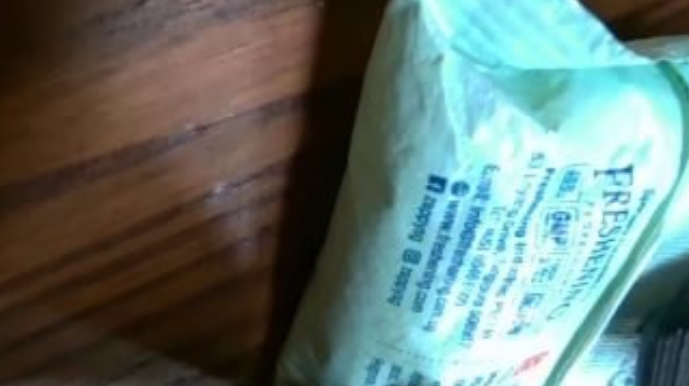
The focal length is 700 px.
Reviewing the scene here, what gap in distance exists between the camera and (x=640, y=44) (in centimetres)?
9.2

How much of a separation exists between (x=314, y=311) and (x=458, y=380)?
0.020 m

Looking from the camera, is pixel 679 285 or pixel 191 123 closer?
pixel 191 123

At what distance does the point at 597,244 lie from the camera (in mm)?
86

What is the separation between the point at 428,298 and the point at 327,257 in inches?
0.52

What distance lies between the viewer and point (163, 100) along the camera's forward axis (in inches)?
2.72

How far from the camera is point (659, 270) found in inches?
3.81

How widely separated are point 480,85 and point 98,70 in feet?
0.123

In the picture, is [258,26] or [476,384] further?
[476,384]

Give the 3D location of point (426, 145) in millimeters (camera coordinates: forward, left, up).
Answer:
(73, -8, 5)

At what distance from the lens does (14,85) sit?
0.062 m

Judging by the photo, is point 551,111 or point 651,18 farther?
point 651,18

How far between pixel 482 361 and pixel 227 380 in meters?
0.034

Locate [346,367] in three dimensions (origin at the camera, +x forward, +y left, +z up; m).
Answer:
(0.087, 0.000, -0.021)

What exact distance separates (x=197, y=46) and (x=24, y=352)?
0.130 feet

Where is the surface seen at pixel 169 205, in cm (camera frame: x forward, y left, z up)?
(7.6, 1.9, -0.1)

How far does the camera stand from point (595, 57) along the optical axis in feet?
0.262

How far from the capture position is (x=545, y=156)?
0.247ft

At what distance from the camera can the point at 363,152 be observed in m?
0.077

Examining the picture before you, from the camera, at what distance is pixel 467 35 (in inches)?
2.89

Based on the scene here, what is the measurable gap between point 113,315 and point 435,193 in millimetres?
39
